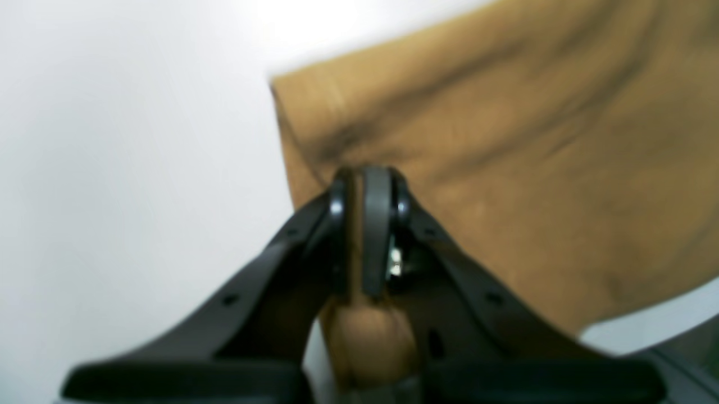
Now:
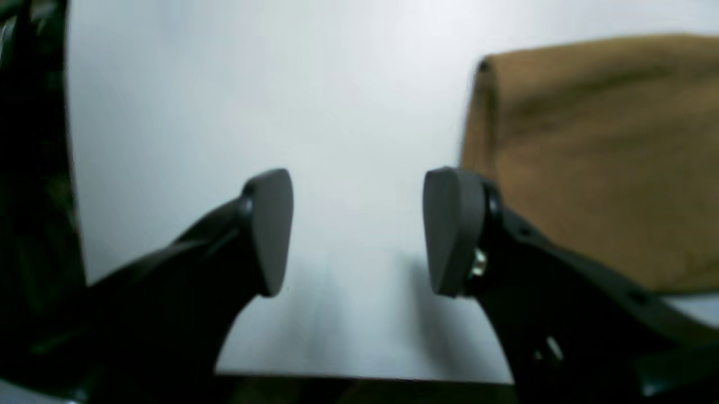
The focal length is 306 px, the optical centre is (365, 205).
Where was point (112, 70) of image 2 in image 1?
out of view
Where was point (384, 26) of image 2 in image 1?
out of view
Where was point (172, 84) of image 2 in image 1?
out of view
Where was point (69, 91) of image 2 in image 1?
out of view
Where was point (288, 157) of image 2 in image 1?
out of view
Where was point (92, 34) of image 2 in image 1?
out of view
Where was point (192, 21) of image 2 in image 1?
out of view
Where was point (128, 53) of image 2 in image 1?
out of view
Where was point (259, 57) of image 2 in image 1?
out of view
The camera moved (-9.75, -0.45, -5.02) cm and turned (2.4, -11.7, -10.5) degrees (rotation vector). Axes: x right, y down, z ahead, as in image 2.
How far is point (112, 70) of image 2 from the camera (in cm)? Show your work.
In image 1: out of view, so can't triangulate
Depth by eye ≈ 22.7 cm
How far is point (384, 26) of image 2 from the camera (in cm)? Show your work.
In image 1: out of view, so can't triangulate
Depth by eye ≈ 18.7 cm
